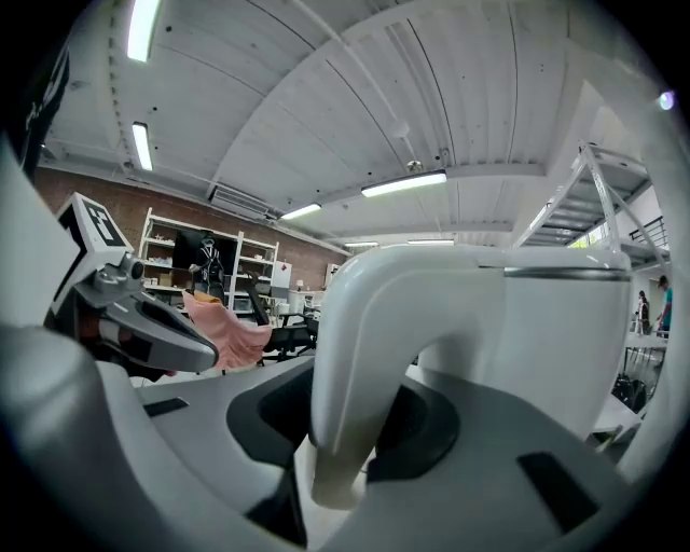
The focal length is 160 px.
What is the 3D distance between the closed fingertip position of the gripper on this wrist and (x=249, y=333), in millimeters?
1476

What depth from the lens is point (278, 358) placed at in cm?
175.8

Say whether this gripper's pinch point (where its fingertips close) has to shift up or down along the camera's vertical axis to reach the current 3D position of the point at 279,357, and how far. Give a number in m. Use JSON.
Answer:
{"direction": "down", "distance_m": 0.927}

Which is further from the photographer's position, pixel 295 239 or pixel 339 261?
pixel 339 261

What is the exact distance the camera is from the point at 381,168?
2148 millimetres

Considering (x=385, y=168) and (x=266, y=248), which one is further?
(x=266, y=248)

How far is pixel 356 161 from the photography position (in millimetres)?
2072

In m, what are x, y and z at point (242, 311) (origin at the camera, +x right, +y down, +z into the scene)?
(-2.468, 0.827, 3.442)

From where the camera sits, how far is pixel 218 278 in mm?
2320

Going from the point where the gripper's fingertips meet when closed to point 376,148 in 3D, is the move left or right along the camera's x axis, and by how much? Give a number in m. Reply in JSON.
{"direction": "right", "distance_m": 0.406}

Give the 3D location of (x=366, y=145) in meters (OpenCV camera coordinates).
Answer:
(0.257, -1.681, 1.740)

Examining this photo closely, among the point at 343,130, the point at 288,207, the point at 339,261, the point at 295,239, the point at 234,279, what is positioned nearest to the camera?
the point at 343,130

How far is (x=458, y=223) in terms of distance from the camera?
10.632 ft

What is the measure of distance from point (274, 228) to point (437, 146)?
4225 mm

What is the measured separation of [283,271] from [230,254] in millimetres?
1794

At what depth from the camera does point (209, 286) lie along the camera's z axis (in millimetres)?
2166

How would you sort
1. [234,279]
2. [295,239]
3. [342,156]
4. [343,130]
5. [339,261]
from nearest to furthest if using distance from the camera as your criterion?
[343,130]
[342,156]
[234,279]
[295,239]
[339,261]

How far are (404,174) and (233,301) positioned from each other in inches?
165.01

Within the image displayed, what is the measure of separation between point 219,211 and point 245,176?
4.809 ft

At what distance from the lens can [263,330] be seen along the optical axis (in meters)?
1.428

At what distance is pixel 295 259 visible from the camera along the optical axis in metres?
5.186

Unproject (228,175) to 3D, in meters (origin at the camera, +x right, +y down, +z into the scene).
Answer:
(-2.251, -1.934, 2.406)

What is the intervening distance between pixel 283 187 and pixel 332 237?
2480 mm

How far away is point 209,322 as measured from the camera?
0.980 meters

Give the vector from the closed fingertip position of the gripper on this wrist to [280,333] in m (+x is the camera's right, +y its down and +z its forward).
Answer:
(-0.721, 0.591, 1.588)

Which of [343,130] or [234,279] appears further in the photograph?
[234,279]

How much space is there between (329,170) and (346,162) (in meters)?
0.370
